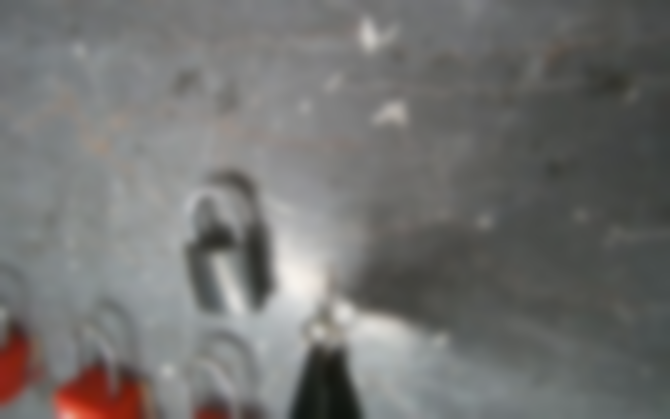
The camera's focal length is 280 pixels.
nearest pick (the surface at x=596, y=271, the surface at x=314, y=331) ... the surface at x=596, y=271
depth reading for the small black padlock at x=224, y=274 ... 11.1 cm
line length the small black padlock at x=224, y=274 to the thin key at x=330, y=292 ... 4.3 cm
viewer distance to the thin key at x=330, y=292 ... 11.3 cm
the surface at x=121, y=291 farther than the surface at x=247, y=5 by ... 5.0 cm
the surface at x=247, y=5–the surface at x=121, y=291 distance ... 14.6 cm
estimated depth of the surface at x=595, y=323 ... 9.4 cm
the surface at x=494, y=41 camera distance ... 8.2 cm
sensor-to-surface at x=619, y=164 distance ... 8.3 cm
